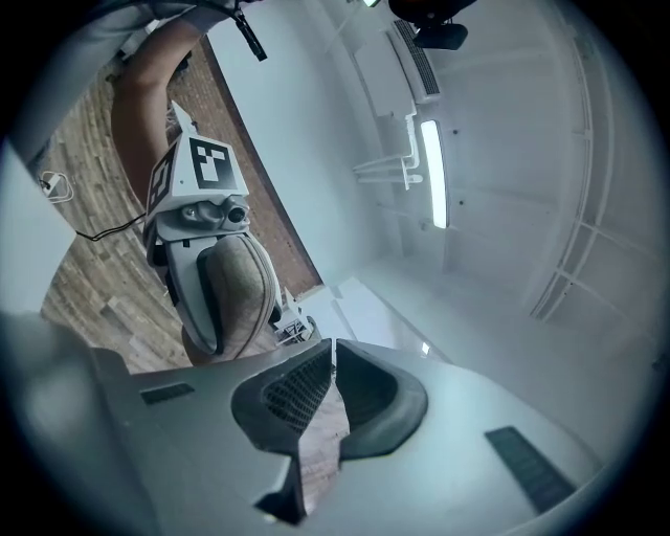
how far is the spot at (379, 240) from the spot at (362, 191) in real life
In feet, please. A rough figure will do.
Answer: roughly 4 feet
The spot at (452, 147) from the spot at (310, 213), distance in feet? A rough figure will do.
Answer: roughly 8 feet
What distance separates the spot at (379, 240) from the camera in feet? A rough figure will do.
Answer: roughly 11 feet
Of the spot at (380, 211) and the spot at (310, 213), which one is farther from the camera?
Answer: the spot at (380, 211)
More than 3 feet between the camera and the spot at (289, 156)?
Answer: yep
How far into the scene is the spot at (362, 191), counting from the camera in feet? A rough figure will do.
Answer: roughly 9 feet
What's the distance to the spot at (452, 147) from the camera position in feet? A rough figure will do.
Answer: roughly 5 feet
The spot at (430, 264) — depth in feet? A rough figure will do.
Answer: roughly 9 feet
